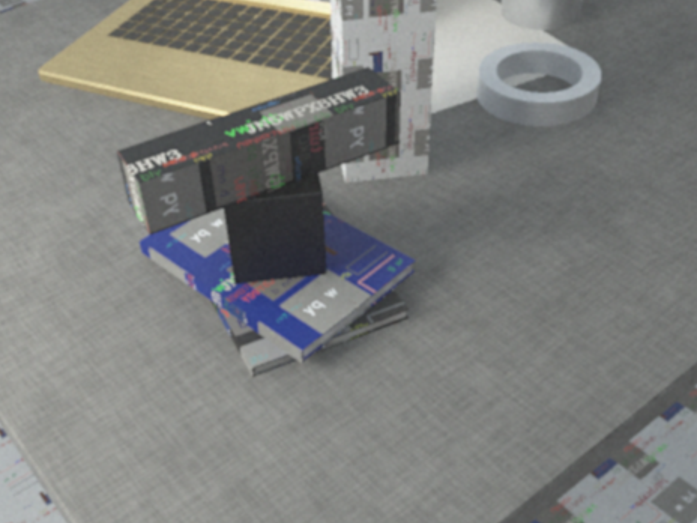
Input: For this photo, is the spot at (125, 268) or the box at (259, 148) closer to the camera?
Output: the box at (259, 148)
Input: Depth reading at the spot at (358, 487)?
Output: roughly 508 mm
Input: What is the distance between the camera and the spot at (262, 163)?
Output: roughly 553 mm
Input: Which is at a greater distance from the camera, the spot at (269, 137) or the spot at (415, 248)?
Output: the spot at (415, 248)
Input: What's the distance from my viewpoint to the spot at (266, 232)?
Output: roughly 583 mm
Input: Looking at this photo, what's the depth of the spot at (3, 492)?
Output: roughly 1428 mm
